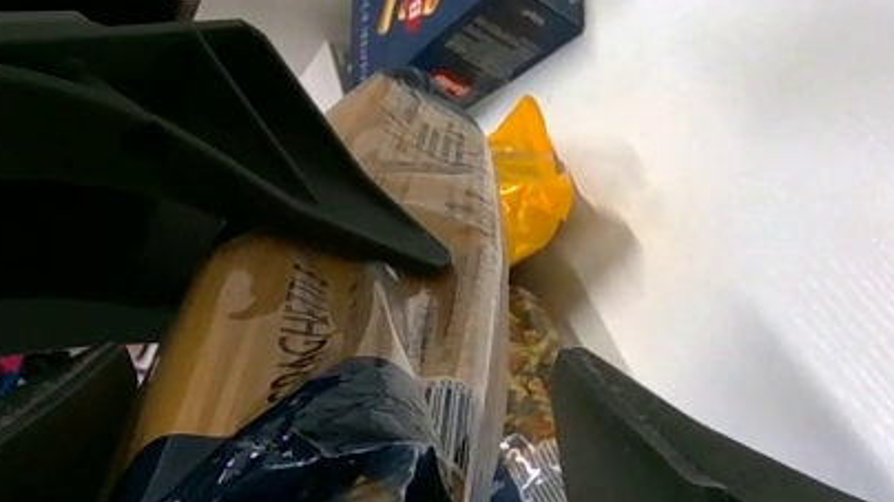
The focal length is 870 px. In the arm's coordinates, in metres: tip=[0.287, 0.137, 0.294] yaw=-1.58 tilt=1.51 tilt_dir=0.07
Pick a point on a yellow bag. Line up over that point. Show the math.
Yellow bag: at (536, 189)
Going straight down, the gripper lands at: (341, 361)
Offset right in the picture: about -0.136 m (measured in the arm's xy plane; from this camera angle, the point appears right of the landing spot)
Offset up in the picture: about 0.232 m
Picture right, in the arm's axes = (cos(yaw), sin(yaw)) = (cos(-1.58), sin(-1.58)) = (-0.009, -1.000)
Picture up, in the arm's axes = (-sin(yaw), cos(yaw)) = (1.000, -0.009)
Move = offset right * picture right + offset up * picture up = -0.136 * (-0.009, -1.000) + 0.232 * (1.000, -0.009) = (0.233, 0.134) m
Target = tip + move = (0.287, 0.137) + (0.233, 0.134) = (0.520, 0.271) m
Length of the move = sqrt(0.233^2 + 0.134^2) = 0.269 m
Lined up before the move (within 0.02 m)? 0.269 >= 0.02, so no
